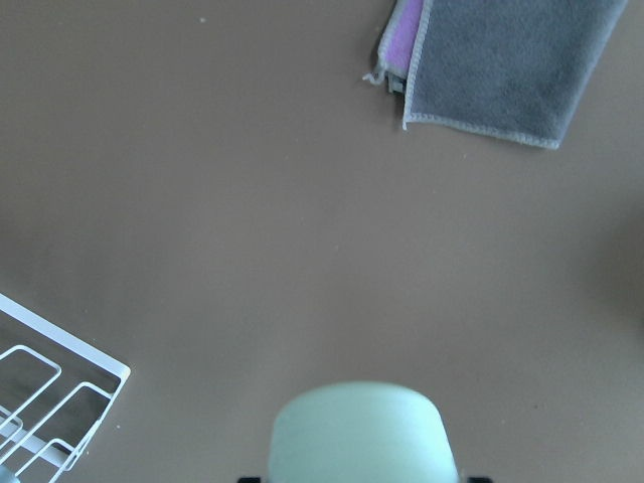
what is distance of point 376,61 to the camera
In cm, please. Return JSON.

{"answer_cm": 30.4}

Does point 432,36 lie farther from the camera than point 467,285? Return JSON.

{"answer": false}

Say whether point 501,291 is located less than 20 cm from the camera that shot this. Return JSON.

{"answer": false}

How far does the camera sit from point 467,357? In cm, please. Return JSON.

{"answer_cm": 37.3}

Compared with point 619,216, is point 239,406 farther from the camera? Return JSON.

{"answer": true}

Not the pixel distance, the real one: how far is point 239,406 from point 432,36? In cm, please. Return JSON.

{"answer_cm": 32.8}

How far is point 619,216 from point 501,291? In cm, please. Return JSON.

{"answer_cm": 9.5}

